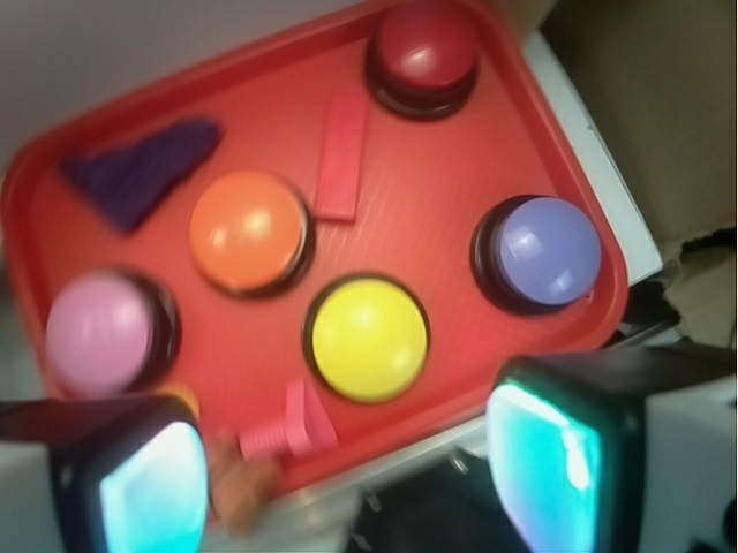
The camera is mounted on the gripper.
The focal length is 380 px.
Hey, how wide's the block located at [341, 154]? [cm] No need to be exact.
roughly 3 cm
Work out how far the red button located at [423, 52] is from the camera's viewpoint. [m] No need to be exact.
0.25 m, roughly.
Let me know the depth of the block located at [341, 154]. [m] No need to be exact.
Roughly 0.27 m from the viewpoint.
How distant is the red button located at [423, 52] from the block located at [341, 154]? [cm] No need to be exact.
The distance is about 9 cm.
